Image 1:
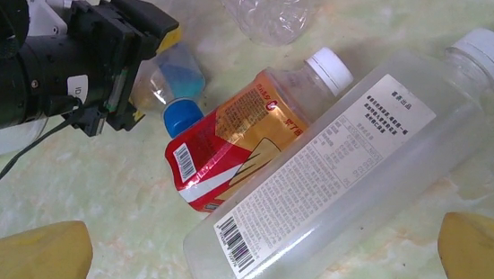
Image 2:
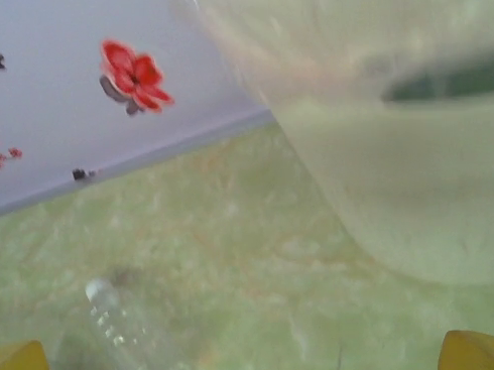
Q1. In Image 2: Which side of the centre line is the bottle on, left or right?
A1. left

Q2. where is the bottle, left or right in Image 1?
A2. right

